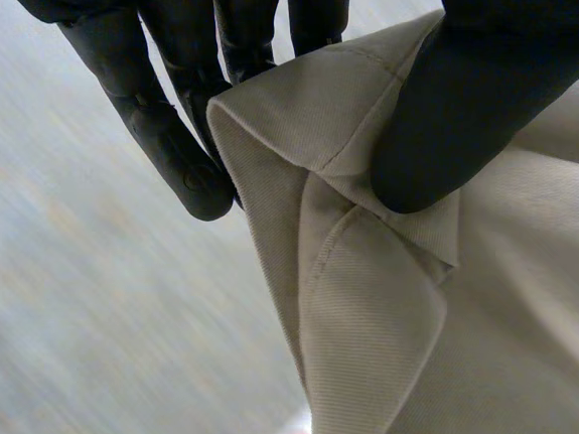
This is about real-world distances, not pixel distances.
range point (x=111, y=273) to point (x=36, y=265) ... 9.0 cm.
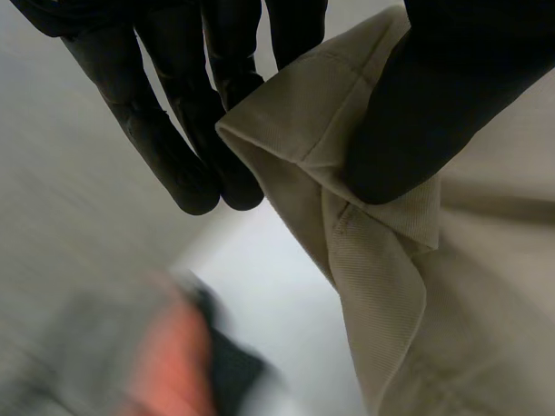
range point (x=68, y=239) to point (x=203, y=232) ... 21.5 cm.
